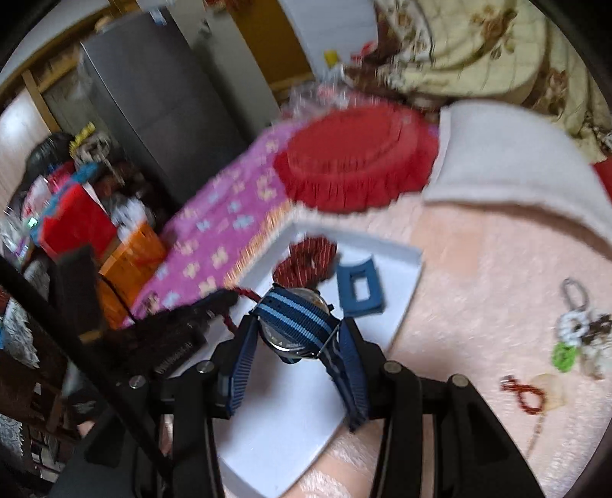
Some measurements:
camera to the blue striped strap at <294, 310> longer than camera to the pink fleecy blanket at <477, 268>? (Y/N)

N

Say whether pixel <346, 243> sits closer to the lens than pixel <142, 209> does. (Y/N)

Y

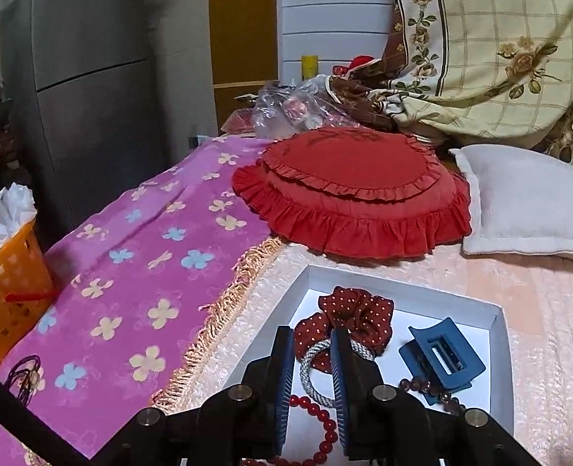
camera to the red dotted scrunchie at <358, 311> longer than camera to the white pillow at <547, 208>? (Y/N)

N

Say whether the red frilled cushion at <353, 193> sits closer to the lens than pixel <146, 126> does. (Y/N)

Y

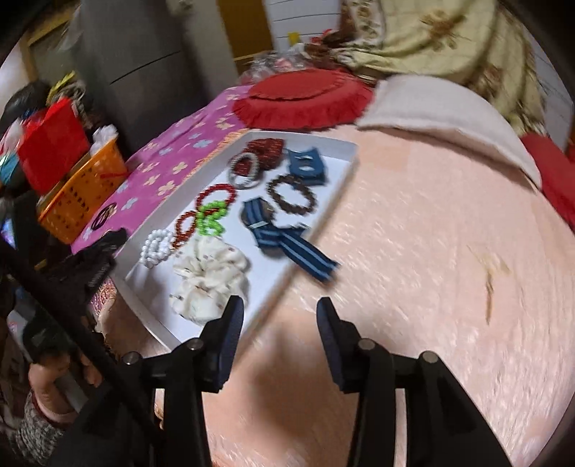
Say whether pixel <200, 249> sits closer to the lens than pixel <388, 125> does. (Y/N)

Y

